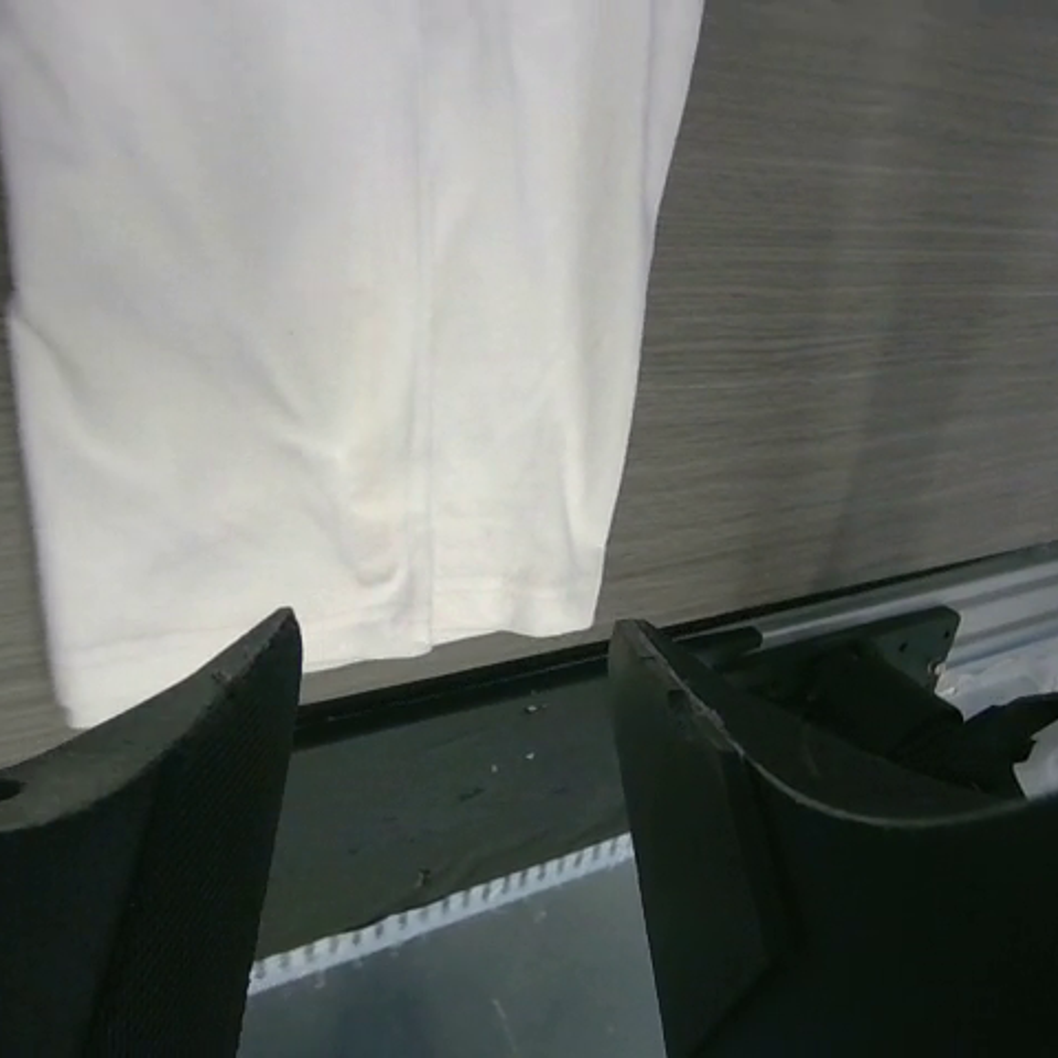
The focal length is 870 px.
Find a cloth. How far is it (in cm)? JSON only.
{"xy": [333, 241], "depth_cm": 25.8}
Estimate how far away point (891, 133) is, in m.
0.341
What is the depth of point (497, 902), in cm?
42.6
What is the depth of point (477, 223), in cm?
27.7
